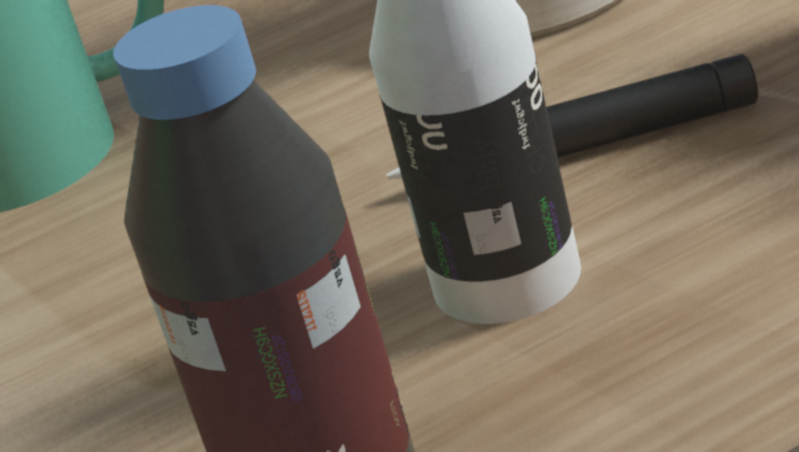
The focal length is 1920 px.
| less depth (the spot at pixel (579, 115) vs the spot at pixel (308, 373)) | the spot at pixel (308, 373) |
| the bottle at pixel (249, 251) distance from the spot at pixel (308, 373) | 4cm |
| the spot at pixel (224, 402) distance from the spot at pixel (541, 315) | 13cm |
| 3D dist the spot at pixel (579, 115) to the spot at pixel (310, 163) | 19cm |
